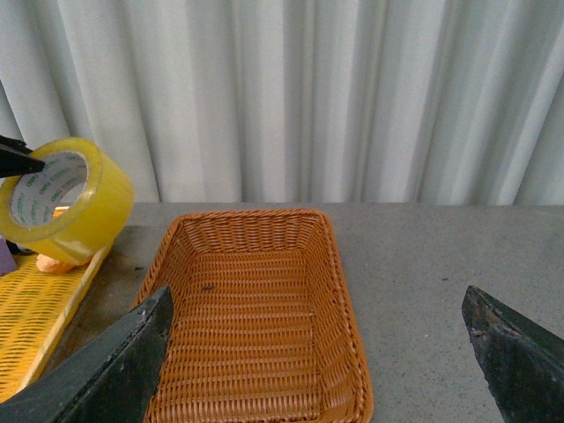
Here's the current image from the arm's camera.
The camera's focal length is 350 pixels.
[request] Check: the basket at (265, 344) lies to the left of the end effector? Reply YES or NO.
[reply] YES.
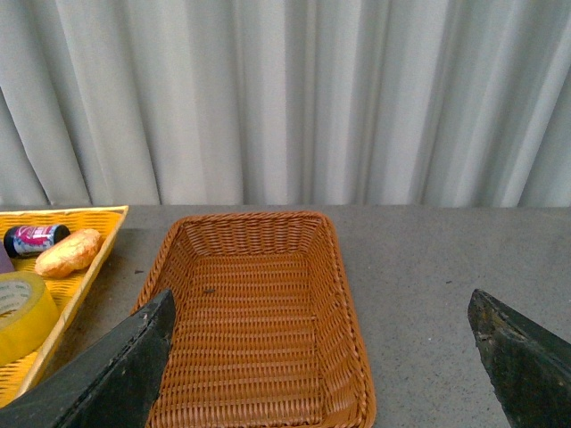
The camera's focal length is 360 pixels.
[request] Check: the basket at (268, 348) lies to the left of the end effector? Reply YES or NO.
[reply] YES.
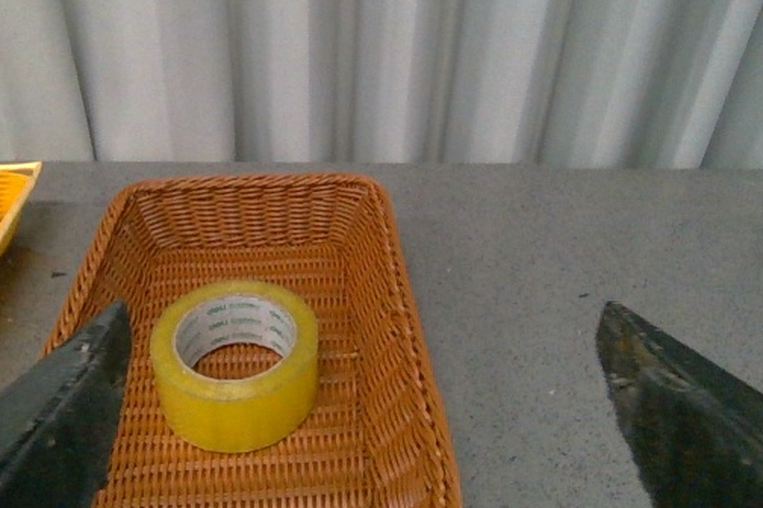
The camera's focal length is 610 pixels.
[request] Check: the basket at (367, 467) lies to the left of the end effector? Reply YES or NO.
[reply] NO.
